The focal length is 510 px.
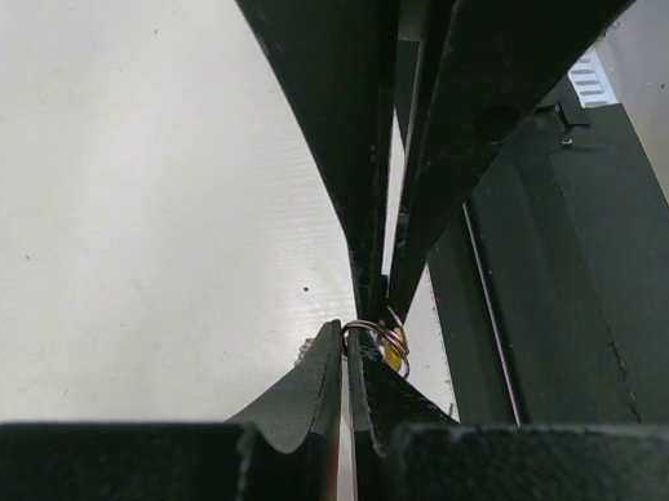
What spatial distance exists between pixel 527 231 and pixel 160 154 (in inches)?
10.29

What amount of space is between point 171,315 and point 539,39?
0.932 feet

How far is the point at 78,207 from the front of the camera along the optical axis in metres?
0.35

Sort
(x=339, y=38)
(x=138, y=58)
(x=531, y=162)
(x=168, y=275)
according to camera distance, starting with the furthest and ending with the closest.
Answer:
(x=138, y=58) > (x=531, y=162) > (x=168, y=275) > (x=339, y=38)

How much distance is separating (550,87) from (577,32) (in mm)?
11

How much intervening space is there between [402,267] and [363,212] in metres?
0.02

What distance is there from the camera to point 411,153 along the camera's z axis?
0.10m

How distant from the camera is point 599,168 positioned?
0.35 m

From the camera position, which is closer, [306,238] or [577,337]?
[577,337]

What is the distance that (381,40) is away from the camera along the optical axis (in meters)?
0.08

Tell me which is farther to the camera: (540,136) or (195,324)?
(540,136)

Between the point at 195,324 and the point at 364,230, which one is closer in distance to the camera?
the point at 364,230

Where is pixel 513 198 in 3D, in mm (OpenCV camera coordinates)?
(122, -35, 343)

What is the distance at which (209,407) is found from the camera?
0.29 metres

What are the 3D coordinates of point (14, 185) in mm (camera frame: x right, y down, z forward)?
(-225, -46, 363)

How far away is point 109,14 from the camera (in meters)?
0.44

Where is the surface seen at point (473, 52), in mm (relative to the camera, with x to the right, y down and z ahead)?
(21, -29, 76)

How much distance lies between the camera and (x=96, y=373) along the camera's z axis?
29.9 cm

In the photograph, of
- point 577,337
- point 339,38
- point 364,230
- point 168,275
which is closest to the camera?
point 339,38

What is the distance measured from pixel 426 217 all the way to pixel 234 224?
24.7 centimetres

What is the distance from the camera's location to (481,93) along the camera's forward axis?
0.274ft

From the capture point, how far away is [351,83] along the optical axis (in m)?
0.09

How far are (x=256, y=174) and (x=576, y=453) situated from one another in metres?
0.34
